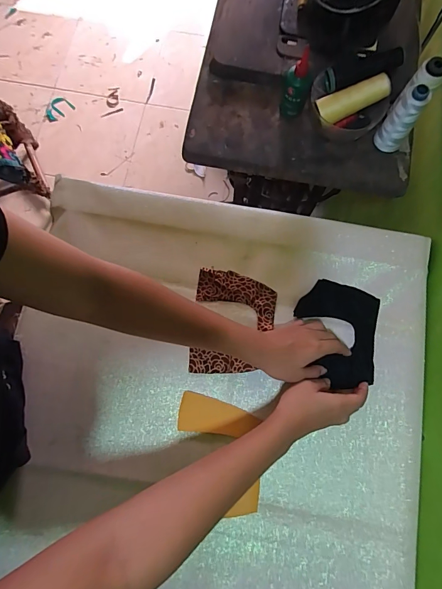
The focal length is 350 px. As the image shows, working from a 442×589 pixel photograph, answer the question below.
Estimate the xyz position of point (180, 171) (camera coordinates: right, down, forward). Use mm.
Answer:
(-168, -513, 1454)

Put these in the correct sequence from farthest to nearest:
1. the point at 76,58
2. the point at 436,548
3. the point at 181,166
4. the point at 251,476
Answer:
1. the point at 76,58
2. the point at 181,166
3. the point at 436,548
4. the point at 251,476

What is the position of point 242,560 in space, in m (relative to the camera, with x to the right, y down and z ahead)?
(0.027, 0.345, 0.454)

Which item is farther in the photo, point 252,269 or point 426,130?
point 426,130

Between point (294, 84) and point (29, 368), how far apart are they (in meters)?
0.592

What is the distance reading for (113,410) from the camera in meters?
0.499

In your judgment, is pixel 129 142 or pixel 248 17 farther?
pixel 129 142

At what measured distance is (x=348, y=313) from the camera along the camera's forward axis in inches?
20.83

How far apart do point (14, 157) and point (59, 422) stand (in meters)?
0.995

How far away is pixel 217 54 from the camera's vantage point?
0.628m

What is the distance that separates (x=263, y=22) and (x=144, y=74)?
1112mm

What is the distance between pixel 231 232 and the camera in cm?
55.3

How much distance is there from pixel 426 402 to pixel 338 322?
16.4cm

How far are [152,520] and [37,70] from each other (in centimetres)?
185.3

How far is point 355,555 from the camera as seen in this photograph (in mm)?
457

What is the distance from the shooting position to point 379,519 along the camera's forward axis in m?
0.463

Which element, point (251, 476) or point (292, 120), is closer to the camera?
point (251, 476)

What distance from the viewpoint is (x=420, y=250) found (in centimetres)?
54.8

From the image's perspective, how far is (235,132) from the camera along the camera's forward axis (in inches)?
24.47

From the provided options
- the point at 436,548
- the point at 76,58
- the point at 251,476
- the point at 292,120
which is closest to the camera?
the point at 251,476

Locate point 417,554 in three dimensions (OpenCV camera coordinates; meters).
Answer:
(0.256, 0.339, 0.456)

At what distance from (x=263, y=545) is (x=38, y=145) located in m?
1.597

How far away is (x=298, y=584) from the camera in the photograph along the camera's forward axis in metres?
0.453
